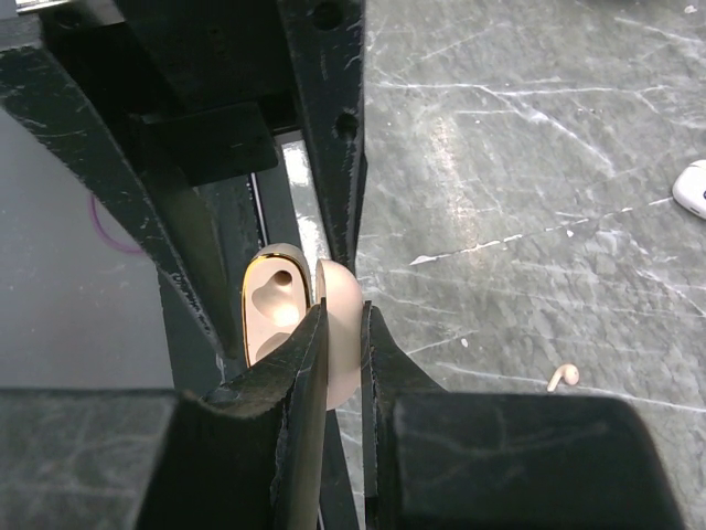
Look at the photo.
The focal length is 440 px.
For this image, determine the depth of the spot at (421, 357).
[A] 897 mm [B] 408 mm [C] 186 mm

B

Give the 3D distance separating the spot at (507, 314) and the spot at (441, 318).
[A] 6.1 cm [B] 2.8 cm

A

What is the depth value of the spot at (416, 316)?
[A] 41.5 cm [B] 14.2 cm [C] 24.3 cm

A

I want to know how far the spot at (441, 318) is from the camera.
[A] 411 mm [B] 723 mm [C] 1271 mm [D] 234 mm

A

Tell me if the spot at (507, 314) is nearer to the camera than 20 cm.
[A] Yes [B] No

B

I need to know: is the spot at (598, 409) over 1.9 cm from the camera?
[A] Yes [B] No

A

